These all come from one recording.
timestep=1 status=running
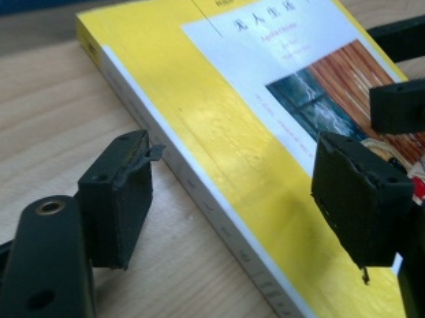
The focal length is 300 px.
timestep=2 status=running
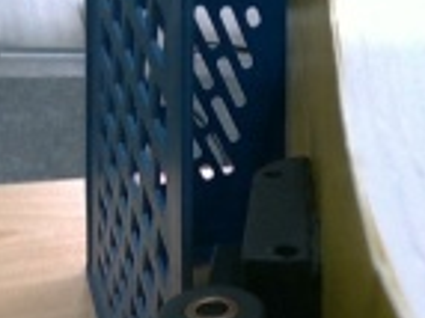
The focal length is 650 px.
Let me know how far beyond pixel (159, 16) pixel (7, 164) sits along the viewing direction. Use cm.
110.7 cm
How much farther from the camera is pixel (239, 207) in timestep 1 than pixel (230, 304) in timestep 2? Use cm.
2.6 cm
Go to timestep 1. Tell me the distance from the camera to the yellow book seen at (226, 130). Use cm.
11.8 cm
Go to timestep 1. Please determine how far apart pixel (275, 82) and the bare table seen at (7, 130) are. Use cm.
11.1 cm
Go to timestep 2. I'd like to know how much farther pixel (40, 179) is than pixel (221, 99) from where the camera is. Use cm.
96.4 cm
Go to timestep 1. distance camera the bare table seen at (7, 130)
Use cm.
10.7 cm
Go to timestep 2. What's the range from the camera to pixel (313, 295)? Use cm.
8.2 cm
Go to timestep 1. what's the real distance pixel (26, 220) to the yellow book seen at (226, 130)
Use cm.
7.6 cm
